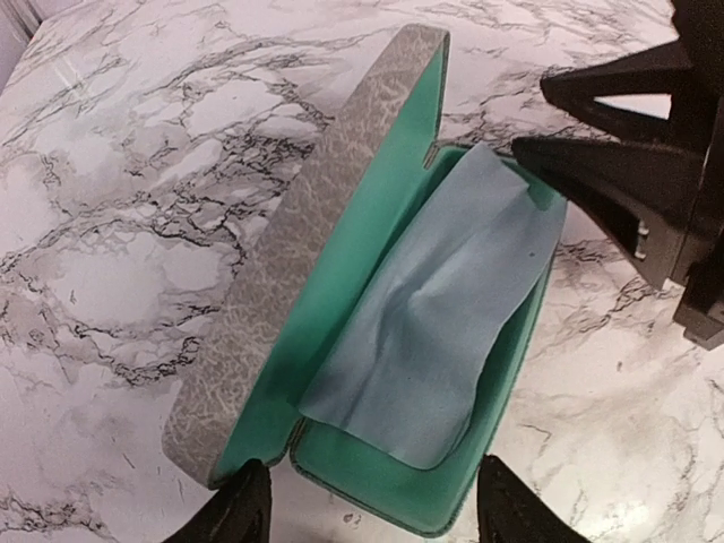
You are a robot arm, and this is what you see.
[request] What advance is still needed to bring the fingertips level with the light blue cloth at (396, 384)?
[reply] 0.052 m.
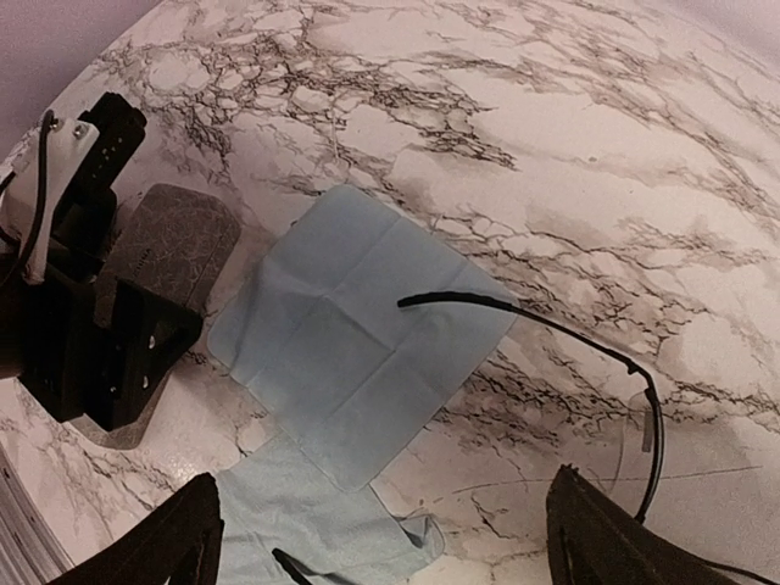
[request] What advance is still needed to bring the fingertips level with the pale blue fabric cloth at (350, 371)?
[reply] 0.114 m.
